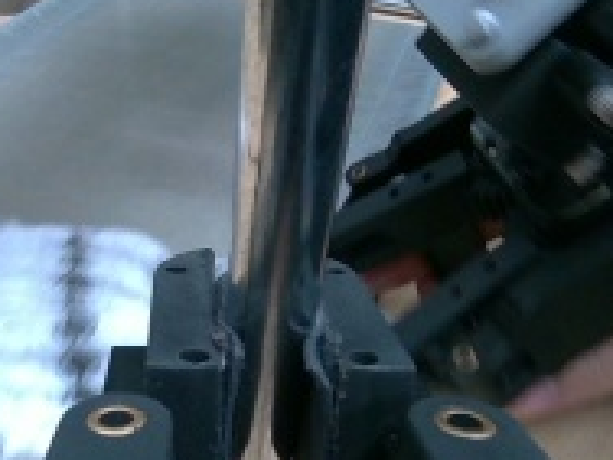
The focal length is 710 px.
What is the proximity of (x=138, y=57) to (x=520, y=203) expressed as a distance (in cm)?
31.3

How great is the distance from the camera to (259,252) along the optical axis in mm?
82

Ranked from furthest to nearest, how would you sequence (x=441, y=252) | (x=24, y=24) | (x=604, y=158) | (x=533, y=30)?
(x=24, y=24) > (x=441, y=252) > (x=604, y=158) > (x=533, y=30)

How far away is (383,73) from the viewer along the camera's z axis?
0.456 m

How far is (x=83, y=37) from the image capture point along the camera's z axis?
454mm

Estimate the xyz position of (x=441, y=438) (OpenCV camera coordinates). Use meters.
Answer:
(0.013, 0.021, 0.072)

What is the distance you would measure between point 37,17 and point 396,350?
463mm

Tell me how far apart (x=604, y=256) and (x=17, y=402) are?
0.144 m

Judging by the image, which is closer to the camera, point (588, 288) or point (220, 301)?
point (220, 301)

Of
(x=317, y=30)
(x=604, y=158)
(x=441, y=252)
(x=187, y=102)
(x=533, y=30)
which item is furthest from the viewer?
(x=187, y=102)

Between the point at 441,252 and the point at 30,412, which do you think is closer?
the point at 30,412

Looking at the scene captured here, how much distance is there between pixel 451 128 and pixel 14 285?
0.140 metres

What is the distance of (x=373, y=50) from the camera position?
0.485m

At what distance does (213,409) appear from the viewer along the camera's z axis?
7.8cm

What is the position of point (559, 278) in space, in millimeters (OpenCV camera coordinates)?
(55, 11, 169)

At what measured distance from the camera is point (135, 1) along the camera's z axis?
0.520 m

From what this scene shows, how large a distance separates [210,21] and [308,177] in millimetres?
451

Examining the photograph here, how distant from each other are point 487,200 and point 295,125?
0.140 m

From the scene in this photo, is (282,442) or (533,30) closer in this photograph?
(282,442)

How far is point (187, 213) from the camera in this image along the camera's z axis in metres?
0.309

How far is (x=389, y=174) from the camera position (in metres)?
0.228

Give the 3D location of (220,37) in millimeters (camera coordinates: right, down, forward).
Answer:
(-59, -128, 477)

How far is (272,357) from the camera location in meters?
0.087
